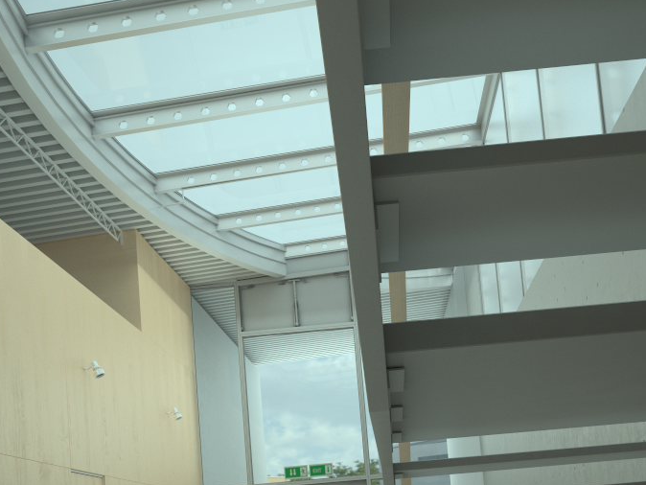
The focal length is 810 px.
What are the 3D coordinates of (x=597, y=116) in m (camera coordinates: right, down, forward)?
(1.82, -0.81, 5.71)

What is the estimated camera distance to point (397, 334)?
1839 mm

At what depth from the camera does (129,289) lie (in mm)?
11408

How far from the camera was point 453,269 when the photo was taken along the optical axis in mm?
14210

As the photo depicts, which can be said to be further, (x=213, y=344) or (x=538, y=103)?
(x=213, y=344)

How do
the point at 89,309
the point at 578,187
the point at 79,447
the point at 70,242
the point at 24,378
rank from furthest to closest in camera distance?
the point at 70,242 > the point at 89,309 > the point at 79,447 > the point at 24,378 > the point at 578,187

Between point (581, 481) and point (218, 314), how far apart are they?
29.5 feet

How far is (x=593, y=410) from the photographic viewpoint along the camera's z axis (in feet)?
9.72

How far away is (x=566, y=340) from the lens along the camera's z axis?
1.83 metres

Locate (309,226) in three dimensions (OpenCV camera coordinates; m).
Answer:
(-0.22, -0.23, 13.90)

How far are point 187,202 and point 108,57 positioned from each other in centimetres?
359

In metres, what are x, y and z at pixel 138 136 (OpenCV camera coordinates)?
(-2.14, -1.16, 10.37)

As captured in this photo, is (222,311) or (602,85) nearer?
(602,85)

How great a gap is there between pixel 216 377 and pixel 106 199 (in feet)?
13.9

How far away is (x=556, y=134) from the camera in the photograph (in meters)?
6.95

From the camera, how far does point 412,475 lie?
12.6ft

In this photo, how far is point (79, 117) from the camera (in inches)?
372

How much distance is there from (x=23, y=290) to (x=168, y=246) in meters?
4.96

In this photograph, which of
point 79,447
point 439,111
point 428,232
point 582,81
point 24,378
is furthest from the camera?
point 439,111

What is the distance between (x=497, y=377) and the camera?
219 centimetres

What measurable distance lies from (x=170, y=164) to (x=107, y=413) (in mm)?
3430

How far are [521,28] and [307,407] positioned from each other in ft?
41.5

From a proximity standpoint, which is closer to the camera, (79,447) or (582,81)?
(582,81)
